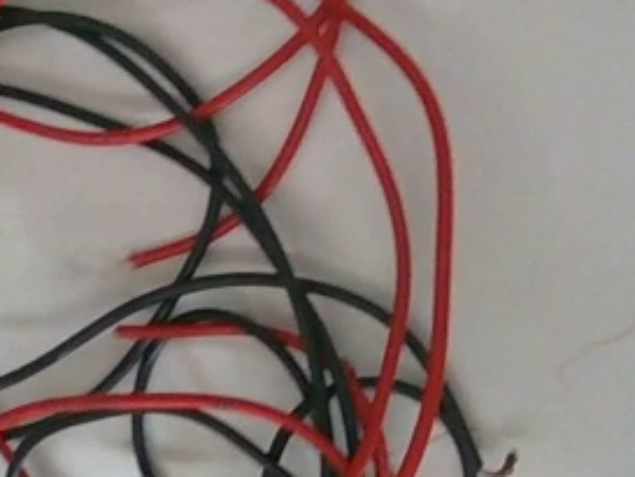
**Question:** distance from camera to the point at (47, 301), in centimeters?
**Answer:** Roughly 22.5 centimeters.

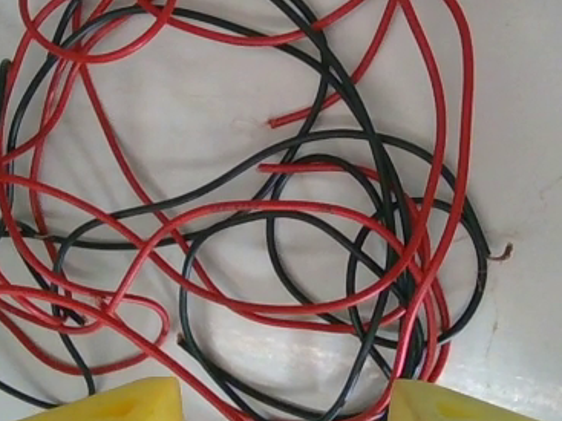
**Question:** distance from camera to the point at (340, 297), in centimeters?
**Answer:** Roughly 23.5 centimeters.

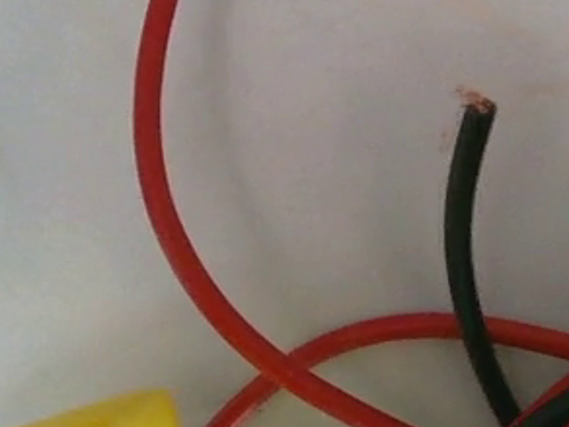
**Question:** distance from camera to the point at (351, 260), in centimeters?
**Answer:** Roughly 10.1 centimeters.

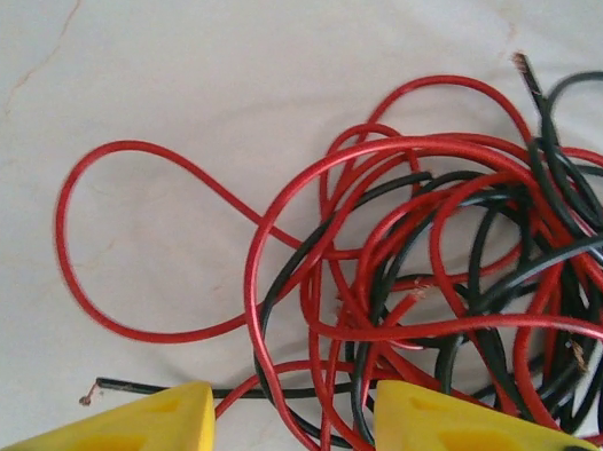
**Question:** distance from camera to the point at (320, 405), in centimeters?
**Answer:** Roughly 16.0 centimeters.

